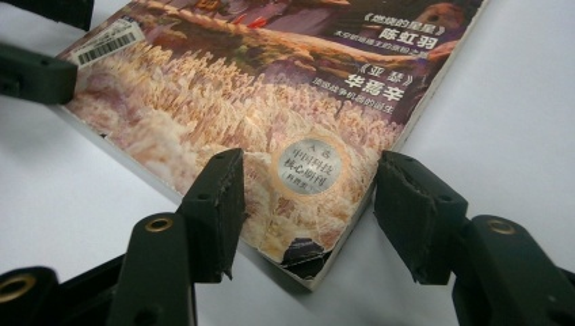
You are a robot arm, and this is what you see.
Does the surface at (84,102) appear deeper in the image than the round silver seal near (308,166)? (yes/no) Yes.
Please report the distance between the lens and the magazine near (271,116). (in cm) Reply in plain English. From the lens, the magazine near (271,116) is about 11cm away.
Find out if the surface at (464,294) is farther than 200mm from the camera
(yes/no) No.
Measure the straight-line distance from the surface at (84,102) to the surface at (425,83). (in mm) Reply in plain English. The straight-line distance between the surface at (84,102) and the surface at (425,83) is 151mm.
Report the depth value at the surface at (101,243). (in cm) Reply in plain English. The surface at (101,243) has a depth from the camera of 11cm.
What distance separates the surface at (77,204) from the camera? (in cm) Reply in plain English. Measured from the camera, the surface at (77,204) is 12cm away.
